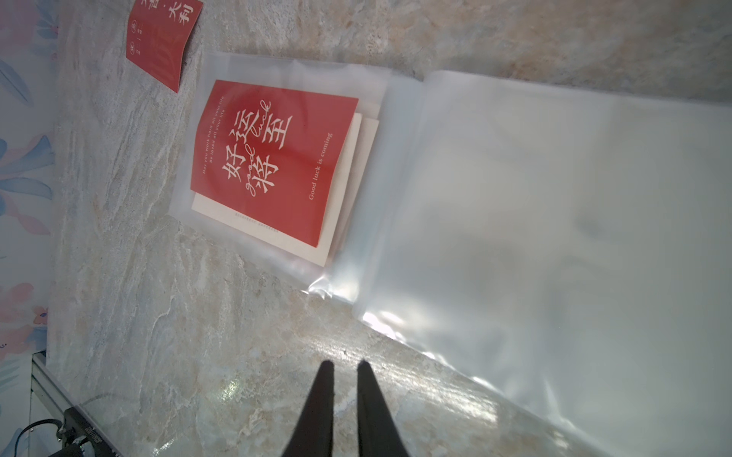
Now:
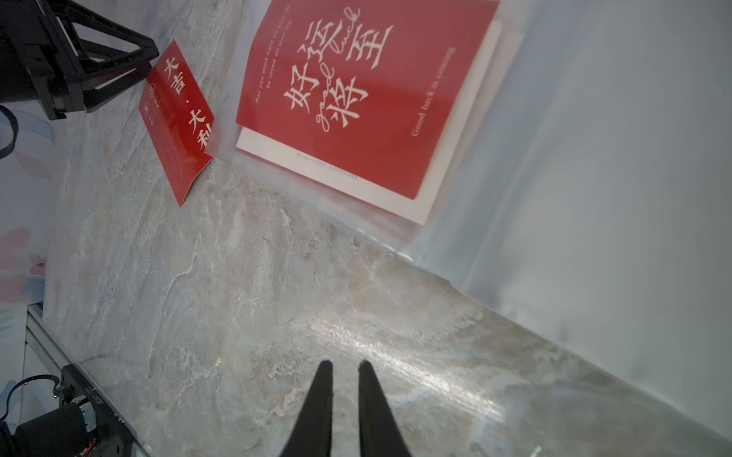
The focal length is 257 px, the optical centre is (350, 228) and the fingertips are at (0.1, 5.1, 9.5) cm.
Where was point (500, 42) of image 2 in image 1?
[362, 127]
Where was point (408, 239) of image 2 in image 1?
[317, 278]
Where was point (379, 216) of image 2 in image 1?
[298, 260]
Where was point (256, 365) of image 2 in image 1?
[226, 391]
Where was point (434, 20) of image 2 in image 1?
[318, 112]
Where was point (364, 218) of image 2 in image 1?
[289, 262]
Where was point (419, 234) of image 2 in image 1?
[324, 273]
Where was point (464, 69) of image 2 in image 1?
[339, 149]
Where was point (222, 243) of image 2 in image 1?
[193, 285]
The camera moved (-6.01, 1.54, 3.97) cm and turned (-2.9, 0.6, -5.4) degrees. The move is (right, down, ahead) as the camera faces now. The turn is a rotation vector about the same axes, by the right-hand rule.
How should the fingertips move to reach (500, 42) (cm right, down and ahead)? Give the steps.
In image 1: (362, 127)
Lens distortion: small
Corrected for the turn = (362, 127) rotated by (2.9, -0.6, 5.4) degrees = (370, 113)
Disparity in x = 370 - 500 = -130 px
Pixels from centre = 370 - 350 = 20 px
Depth = (focal length · move right - pixels from centre · move ahead) / disparity = (257 · (-6.01) - 20 · 3.97) / (-130) = (-1544.57 - 79.4) / (-130) = -1623.97 / (-130) = 12.5 cm
Right of the camera ≈ 7.4 cm
Down from the camera ≈ -8.5 cm
From the fingertips = (right, down, depth) - fingertips = (7.4, -8.5, 12.5) - (0.1, 5.1, 9.5) = (7.3, -13.6, 3.0) cm
Is that point where the fingertips would close? no
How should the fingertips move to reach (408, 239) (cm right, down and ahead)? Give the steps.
In image 1: (317, 278)
Lens distortion: small
Corrected for the turn = (317, 278) rotated by (2.9, -0.6, 5.4) degrees = (311, 261)
Disparity in x = 311 - 408 = -97 px
Pixels from centre = 311 - 350 = -39 px
Depth = (focal length · move right - pixels from centre · move ahead) / disparity = (257 · (-6.01) - (-39) · 3.97) / (-97) = (-1544.57 - (-154.83)) / (-97) = -1389.74 / (-97) = 14.3 cm
Right of the camera = (x - centre x) · depth / focal length = (408 - 350) · 14.3 / 257 = 3.2 cm
Down from the camera = (y - centre y) · depth / focal length = (239 - 228) · 14.3 / 257 = 0.6 cm
From the fingertips = (right, down, depth) - fingertips = (3.2, 0.6, 14.3) - (0.1, 5.1, 9.5) = (3.1, -4.5, 4.8) cm
Is that point where the fingertips would close? no
